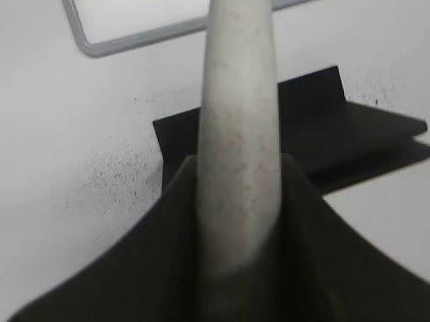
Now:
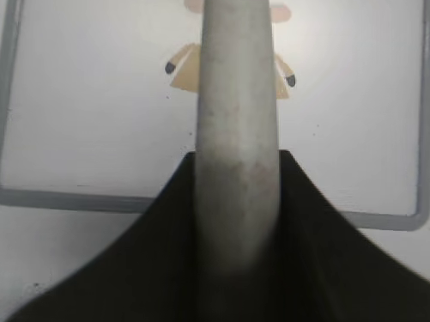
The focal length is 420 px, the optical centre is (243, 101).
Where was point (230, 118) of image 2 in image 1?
moved
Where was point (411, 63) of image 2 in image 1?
out of view
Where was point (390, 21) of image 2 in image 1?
out of view
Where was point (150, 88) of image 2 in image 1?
out of view
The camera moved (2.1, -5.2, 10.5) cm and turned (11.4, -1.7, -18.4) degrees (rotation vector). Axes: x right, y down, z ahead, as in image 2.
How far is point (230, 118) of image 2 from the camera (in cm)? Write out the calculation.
Same point in image 1: it moved, so can't triangulate
Estimated depth ≈ 9.0 cm
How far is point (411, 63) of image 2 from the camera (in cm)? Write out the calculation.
Same point in image 1: out of view, so can't triangulate
Estimated depth ≈ 23.9 cm
